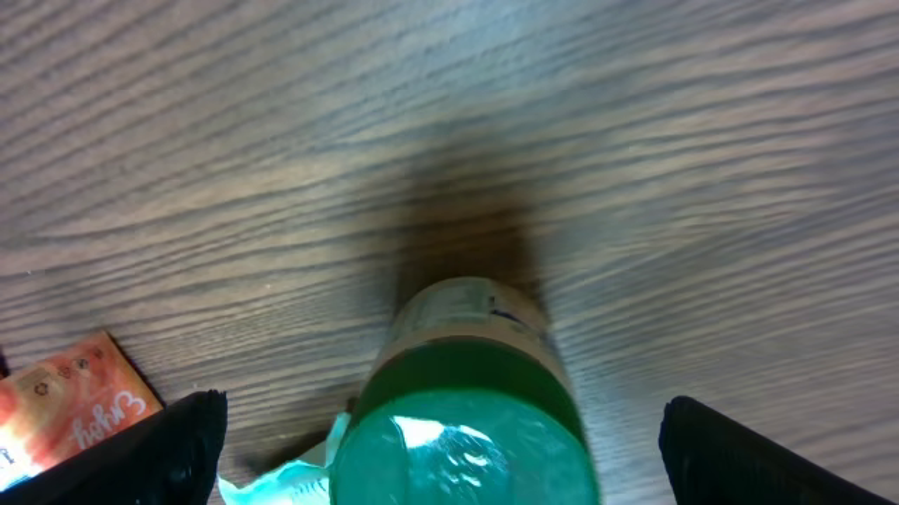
> What is the forward (approach-axis) distance from the jaw tips to the small orange packet?
[A] 11.6 cm [B] 6.3 cm
B
> Give the horizontal offset in the image from the fingertips to the small orange packet.
[A] 14.4 cm left [B] 14.4 cm right
A
